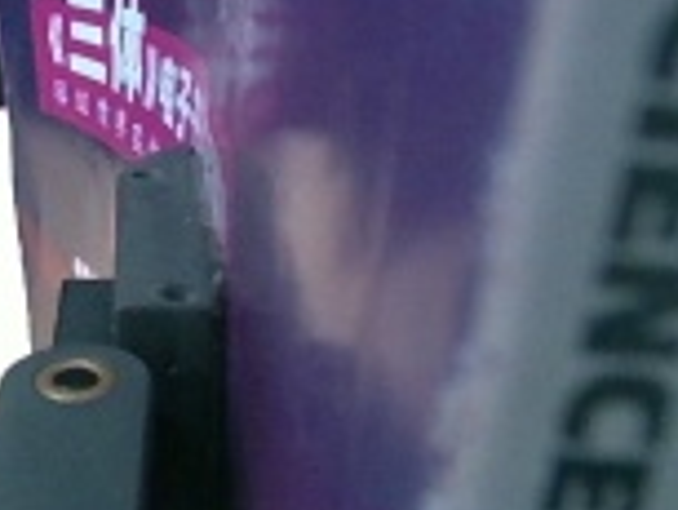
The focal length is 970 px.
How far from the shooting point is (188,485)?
0.298 ft

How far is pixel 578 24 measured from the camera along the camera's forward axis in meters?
0.035

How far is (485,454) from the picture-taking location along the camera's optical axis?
42 millimetres

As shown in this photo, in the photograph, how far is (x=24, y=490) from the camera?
2.41 inches

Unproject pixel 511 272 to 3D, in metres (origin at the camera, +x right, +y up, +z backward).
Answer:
(0.006, -0.001, -0.039)

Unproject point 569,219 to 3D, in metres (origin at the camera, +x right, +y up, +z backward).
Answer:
(0.008, 0.001, -0.038)

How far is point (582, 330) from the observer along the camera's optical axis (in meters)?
0.040

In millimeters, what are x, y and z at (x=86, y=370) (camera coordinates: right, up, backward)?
(-20, -9, -75)

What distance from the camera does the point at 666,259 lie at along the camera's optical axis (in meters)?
0.039

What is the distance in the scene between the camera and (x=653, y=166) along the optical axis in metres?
0.037

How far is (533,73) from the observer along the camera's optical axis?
1.40 inches

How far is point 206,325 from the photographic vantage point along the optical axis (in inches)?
3.38
